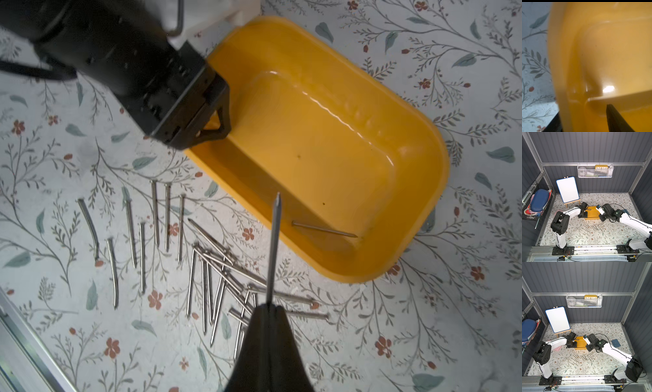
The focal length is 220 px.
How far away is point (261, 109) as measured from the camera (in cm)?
27.3

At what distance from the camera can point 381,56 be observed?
277 mm

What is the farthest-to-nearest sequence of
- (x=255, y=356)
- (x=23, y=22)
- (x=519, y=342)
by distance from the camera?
(x=519, y=342)
(x=23, y=22)
(x=255, y=356)

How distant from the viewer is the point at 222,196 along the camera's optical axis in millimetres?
265

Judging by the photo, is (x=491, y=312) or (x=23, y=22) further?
(x=491, y=312)

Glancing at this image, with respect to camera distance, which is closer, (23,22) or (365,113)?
(23,22)

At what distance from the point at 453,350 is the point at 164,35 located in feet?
1.24

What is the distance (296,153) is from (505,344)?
11.41 inches

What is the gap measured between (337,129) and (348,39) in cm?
12.4

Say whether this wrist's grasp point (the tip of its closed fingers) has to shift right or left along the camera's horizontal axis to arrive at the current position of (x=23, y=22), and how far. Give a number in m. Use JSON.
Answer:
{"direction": "left", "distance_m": 0.110}

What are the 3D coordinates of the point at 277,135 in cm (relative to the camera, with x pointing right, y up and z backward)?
(2.0, 7.0, -26.8)

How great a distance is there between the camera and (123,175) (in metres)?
0.28

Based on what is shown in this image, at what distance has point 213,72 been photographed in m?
0.16

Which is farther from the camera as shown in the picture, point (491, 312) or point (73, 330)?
point (73, 330)

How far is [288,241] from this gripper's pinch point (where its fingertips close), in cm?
10.0

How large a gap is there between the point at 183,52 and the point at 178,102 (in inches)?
1.39

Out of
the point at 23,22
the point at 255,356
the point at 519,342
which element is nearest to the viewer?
the point at 255,356

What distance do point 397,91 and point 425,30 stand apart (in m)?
0.09

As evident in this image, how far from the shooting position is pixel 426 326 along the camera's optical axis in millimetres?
227

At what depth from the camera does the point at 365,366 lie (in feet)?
0.74

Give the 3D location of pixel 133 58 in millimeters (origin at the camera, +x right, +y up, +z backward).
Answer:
(-79, 80, -140)

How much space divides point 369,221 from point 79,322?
0.34 metres

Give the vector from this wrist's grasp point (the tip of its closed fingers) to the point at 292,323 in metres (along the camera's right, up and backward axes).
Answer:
(0.029, -0.080, -0.141)

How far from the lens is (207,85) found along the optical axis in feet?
0.54

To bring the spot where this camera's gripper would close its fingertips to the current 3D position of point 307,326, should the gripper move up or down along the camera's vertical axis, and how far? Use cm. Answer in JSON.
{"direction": "down", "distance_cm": 8.2}

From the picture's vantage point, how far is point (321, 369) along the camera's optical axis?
23.0 centimetres

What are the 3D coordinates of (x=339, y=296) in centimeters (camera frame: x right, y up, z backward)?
(8.7, -10.3, -23.8)
